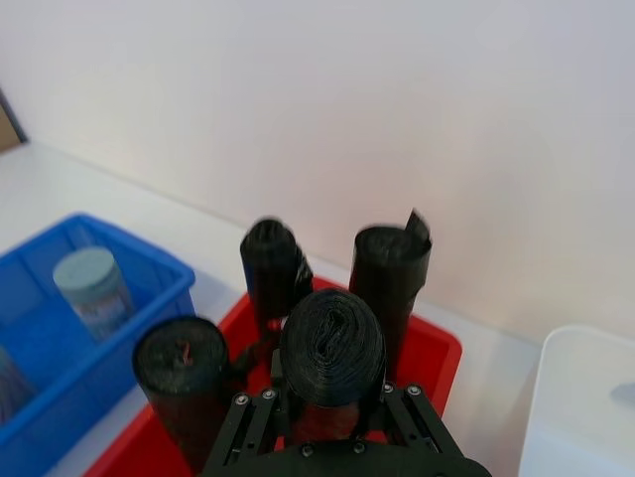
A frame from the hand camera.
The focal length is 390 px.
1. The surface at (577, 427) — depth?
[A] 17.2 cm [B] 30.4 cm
[B] 30.4 cm
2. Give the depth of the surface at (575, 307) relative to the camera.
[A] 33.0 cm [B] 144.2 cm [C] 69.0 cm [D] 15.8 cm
[A] 33.0 cm
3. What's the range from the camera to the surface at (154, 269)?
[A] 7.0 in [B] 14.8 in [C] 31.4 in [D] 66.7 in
[B] 14.8 in
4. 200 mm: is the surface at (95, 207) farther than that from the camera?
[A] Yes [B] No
[A] Yes
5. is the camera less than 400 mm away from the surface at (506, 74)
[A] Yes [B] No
[A] Yes
